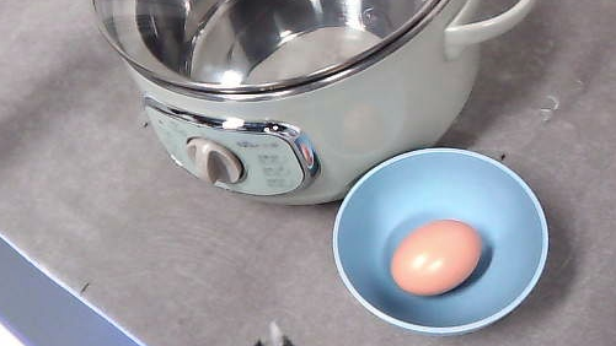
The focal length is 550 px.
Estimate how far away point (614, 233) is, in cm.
35.6
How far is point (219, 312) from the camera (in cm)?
40.1
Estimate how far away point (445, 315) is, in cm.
33.9
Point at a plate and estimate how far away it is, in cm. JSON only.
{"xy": [440, 180], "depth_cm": 36.4}
